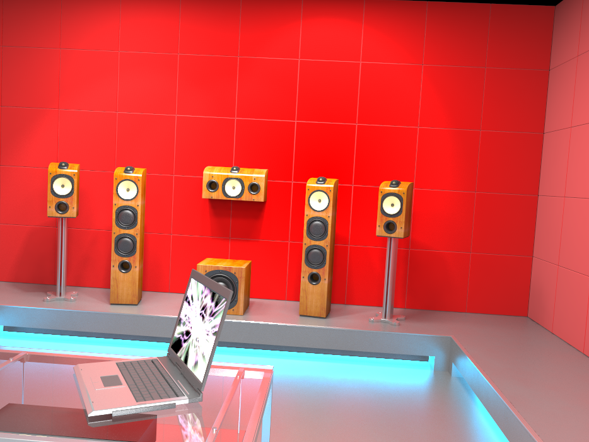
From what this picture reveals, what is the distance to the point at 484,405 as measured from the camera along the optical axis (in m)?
3.02

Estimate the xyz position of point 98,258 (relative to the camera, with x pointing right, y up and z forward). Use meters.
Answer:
(-1.67, -0.32, 4.77)

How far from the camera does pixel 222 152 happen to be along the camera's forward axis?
4.65m

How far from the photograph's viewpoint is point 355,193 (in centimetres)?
461

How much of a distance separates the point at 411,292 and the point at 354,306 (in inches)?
19.4

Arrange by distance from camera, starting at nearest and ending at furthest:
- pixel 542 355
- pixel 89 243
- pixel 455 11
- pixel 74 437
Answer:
pixel 74 437
pixel 542 355
pixel 455 11
pixel 89 243

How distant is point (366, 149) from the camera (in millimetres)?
4590

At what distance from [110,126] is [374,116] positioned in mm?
2197

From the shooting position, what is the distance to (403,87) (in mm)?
4536

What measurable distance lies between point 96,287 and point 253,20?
2602mm

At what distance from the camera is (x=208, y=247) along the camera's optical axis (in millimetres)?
4716

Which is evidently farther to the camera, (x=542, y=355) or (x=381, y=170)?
(x=381, y=170)

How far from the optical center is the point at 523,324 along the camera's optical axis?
4.34m

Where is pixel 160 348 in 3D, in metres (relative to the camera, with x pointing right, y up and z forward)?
(-0.97, -0.92, 4.04)

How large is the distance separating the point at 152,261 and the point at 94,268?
52 cm

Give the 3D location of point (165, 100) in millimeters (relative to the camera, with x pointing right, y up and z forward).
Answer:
(-1072, 1001, 4649)

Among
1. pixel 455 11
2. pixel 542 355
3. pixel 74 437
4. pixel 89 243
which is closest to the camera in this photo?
pixel 74 437

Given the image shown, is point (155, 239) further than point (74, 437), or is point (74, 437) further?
point (155, 239)

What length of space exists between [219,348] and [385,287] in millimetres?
1310

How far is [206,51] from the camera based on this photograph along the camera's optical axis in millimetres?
4602

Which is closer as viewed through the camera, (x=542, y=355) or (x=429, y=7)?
(x=542, y=355)

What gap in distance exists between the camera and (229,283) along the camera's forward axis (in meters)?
4.10

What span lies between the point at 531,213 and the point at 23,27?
14.7ft
